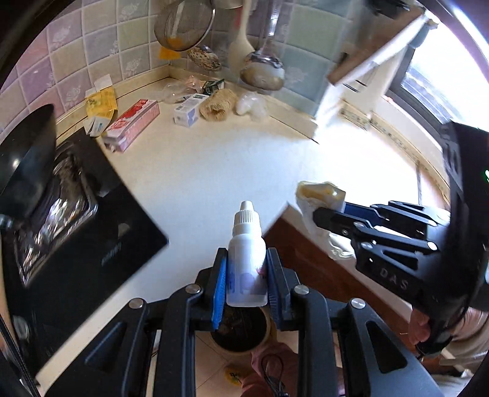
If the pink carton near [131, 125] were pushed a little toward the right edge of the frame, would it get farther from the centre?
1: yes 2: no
2
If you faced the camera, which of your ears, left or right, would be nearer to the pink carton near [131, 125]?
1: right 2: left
1
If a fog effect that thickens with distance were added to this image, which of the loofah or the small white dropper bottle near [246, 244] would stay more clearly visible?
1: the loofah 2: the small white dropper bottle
2
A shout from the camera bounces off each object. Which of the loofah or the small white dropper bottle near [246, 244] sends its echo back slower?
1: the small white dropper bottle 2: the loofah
2
